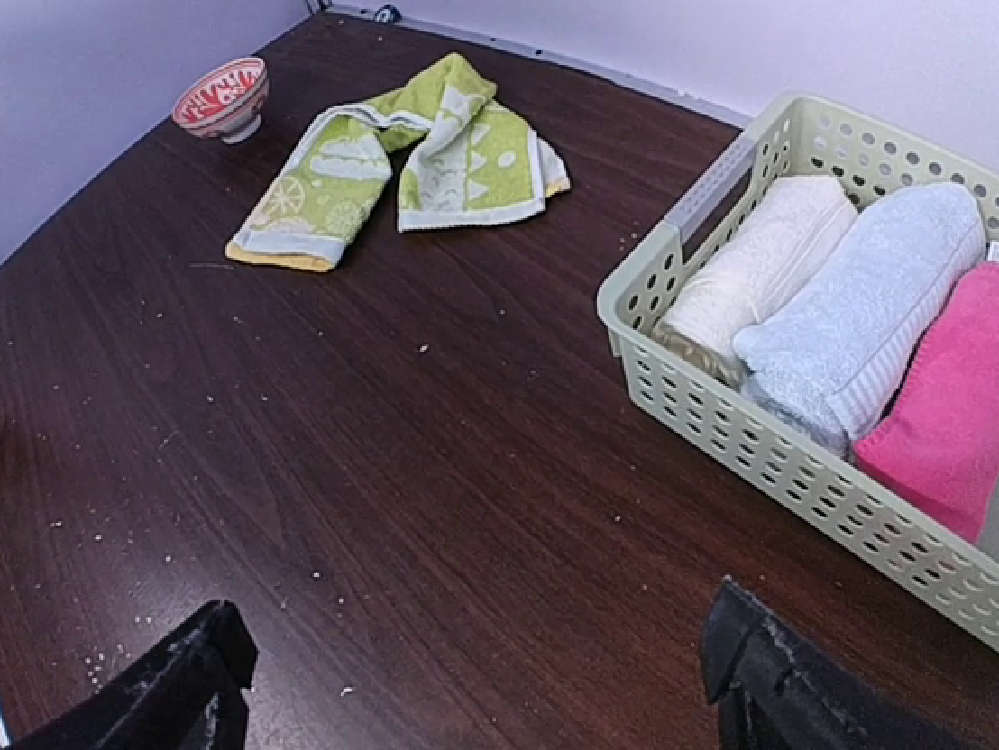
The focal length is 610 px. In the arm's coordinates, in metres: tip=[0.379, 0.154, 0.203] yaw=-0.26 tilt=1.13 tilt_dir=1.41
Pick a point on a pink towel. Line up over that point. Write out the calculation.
Pink towel: at (951, 433)
Spot straight below the gripper: (575, 701)
Offset right in the image ≈ 0.174 m
Offset up in the image ≈ 0.068 m
Image right, in the arm's axes = (cos(yaw), sin(yaw)) = (cos(-0.26), sin(-0.26)) = (0.966, -0.257)
Image up, in the arm's axes = (-sin(yaw), cos(yaw)) = (0.257, 0.966)
Move = offset right * image right + offset up * image up = 0.174 * (0.966, -0.257) + 0.068 * (0.257, 0.966) = (0.186, 0.021) m
Target = tip + move = (0.379, 0.154) + (0.186, 0.021) = (0.565, 0.175) m
Distance to move = sqrt(0.186^2 + 0.021^2) = 0.187 m
Lined up to begin with (within 0.02 m)? 0.187 >= 0.02, so no
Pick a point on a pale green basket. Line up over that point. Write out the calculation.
Pale green basket: at (806, 136)
Spot straight below the gripper: (575, 701)
Offset right in the image ≈ 0.186 m
Offset up in the image ≈ 0.274 m
Image right, in the arm's axes = (cos(yaw), sin(yaw)) = (cos(-0.26), sin(-0.26)) = (0.966, -0.257)
Image up, in the arm's axes = (-sin(yaw), cos(yaw)) = (0.257, 0.966)
Move = offset right * image right + offset up * image up = 0.186 * (0.966, -0.257) + 0.274 * (0.257, 0.966) = (0.250, 0.217) m
Target = tip + move = (0.379, 0.154) + (0.250, 0.217) = (0.629, 0.371) m
Distance to move = sqrt(0.250^2 + 0.217^2) = 0.331 m
Lined up to begin with (within 0.02 m)? 0.331 >= 0.02, so no
